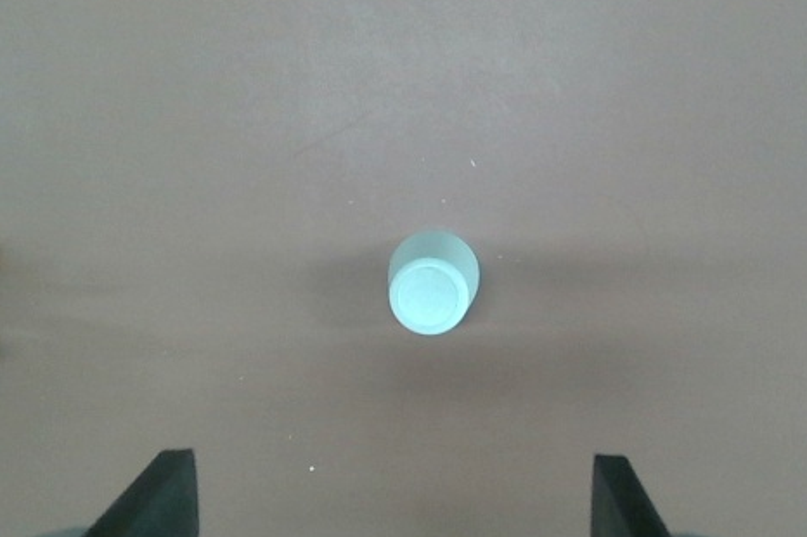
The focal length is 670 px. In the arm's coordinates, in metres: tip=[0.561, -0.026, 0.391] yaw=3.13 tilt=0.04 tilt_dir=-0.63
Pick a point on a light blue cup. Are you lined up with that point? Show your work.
Light blue cup: pixel (435, 267)
Spot straight below the gripper: (442, 270)
Offset right in the picture ≈ -0.005 m
Offset up in the picture ≈ 0.003 m
Picture right, in the arm's axes = (cos(yaw), sin(yaw)) = (cos(3.13), sin(3.13)) = (-1.000, 0.012)
Picture up, in the arm's axes = (-sin(yaw), cos(yaw)) = (-0.012, -1.000)
Move = offset right * picture right + offset up * picture up = -0.005 * (-1.000, 0.012) + 0.003 * (-0.012, -1.000) = (0.005, -0.003) m
Goal = tip + move = (0.561, -0.026) + (0.005, -0.003) = (0.566, -0.029) m
Distance to move = sqrt(0.005^2 + (-0.003)^2) = 0.006 m
Lined up (within 0.02 m)? 0.006 < 0.02, so yes
